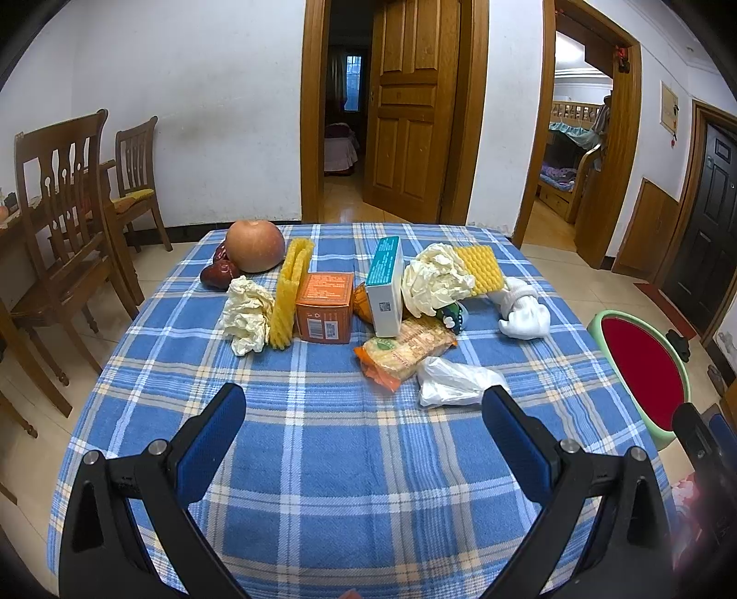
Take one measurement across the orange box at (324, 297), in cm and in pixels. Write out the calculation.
Actual span ≈ 6.5 cm
Edge pixels: (323, 343), (325, 272)
Apparent span = √((325 − 323)² + (343 − 272)²) = 71 px
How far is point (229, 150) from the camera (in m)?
1.320
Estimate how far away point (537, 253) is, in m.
1.811
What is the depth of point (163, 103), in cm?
104.9
